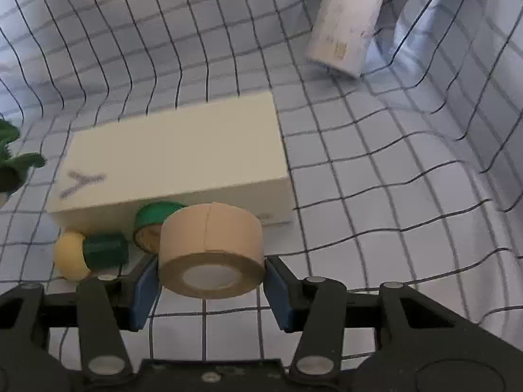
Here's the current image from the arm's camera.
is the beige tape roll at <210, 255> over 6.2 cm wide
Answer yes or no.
No.
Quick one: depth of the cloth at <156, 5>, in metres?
0.362 m.
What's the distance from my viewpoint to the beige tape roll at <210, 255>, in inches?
4.6 in.
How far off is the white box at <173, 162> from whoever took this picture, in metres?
0.234 m.
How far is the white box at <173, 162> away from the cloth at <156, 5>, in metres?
0.226 m.
